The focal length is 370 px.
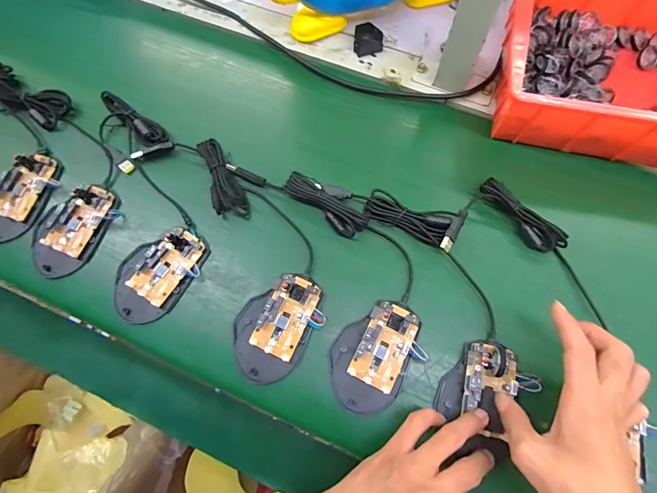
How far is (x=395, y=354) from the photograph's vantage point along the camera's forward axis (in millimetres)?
356

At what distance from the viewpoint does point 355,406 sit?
35.0cm

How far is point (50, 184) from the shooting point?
0.427 meters

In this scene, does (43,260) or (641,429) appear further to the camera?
(43,260)

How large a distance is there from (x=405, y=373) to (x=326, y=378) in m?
0.075

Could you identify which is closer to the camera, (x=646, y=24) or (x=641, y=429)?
(x=641, y=429)

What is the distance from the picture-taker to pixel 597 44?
1.440ft

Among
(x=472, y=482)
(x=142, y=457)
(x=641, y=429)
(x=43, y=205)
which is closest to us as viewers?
(x=472, y=482)

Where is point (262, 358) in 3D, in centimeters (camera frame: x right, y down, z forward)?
(-6.4, 10.9, 36.2)

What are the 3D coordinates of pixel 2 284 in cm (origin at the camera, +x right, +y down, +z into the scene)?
(-36.3, 4.2, 41.4)

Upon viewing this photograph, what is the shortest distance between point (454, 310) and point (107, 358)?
352mm

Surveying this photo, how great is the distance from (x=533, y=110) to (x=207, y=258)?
14.62 inches

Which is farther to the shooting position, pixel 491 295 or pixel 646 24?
pixel 646 24

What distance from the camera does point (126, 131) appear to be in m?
0.448

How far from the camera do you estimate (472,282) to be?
37.5 centimetres

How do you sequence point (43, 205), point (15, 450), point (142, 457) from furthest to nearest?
point (15, 450)
point (142, 457)
point (43, 205)

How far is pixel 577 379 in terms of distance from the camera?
27.6cm

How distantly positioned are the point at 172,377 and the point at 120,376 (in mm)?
52

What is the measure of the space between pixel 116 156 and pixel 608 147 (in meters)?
0.552

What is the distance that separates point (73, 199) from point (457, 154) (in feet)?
1.477

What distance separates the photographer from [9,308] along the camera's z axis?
411 millimetres

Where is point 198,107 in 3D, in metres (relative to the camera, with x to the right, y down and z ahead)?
(-0.169, -0.180, 0.480)

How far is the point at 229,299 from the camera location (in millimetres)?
384
